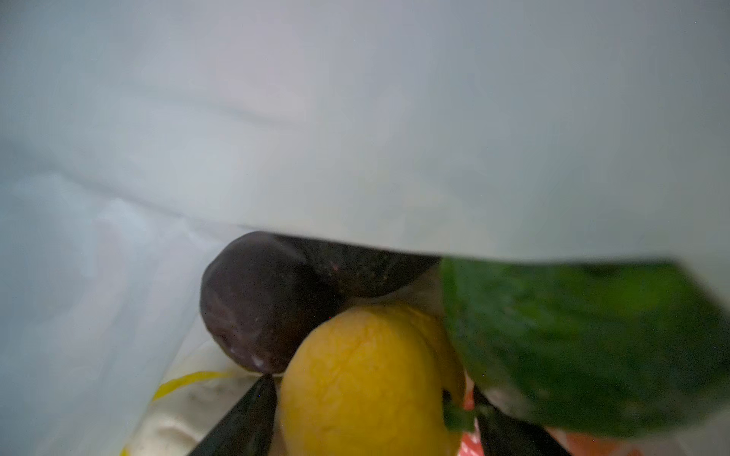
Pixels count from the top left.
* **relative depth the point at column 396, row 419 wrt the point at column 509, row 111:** -0.05 meters
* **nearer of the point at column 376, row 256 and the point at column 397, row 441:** the point at column 397, row 441
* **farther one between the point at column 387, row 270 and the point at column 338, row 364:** the point at column 387, row 270
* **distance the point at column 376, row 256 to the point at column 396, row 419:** 0.05 meters
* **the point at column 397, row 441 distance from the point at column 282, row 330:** 0.06 meters
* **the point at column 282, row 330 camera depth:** 0.10 meters
